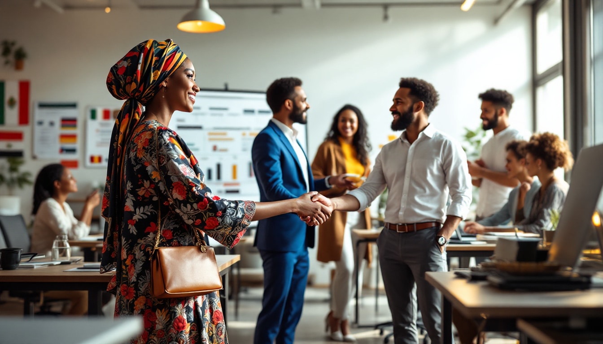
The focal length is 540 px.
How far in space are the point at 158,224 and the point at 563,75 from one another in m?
5.03

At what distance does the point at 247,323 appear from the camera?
4.66 metres

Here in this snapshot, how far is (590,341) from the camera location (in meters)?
1.06

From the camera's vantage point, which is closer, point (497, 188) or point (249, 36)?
point (497, 188)

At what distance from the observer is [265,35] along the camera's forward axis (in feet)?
22.8

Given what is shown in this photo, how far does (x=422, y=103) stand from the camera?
2.74 metres

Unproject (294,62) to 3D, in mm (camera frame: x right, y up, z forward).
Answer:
(-83, 1401, 6918)

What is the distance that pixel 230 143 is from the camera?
6.11 m

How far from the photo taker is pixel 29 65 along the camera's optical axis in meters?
7.05

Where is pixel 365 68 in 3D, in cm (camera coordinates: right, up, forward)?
(82, 132, 689)

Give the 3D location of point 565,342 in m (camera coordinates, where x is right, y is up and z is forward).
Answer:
(0.51, -0.33, 1.03)

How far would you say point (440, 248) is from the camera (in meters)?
2.50

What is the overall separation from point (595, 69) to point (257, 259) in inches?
160

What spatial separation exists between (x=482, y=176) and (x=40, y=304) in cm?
353

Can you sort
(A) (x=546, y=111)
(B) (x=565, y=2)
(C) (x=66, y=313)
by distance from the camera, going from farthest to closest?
(A) (x=546, y=111) → (B) (x=565, y=2) → (C) (x=66, y=313)

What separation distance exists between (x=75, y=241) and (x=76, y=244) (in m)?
0.06

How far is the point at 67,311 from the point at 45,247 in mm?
494

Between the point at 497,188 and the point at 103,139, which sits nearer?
the point at 497,188

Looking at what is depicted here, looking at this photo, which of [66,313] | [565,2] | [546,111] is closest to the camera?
[66,313]

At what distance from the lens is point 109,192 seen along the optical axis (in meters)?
1.87

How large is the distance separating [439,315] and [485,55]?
5127mm

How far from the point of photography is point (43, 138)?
6.98m

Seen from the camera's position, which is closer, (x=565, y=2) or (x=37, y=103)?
(x=565, y=2)
